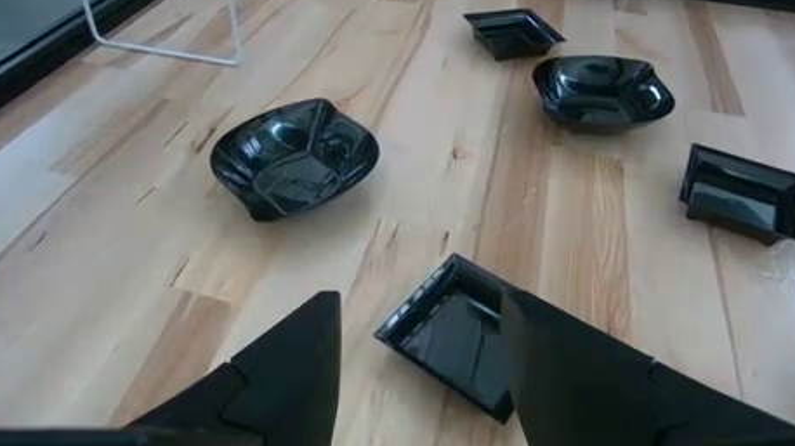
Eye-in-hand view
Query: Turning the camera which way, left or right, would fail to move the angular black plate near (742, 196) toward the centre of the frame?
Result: left
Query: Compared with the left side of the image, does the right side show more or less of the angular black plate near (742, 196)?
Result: more
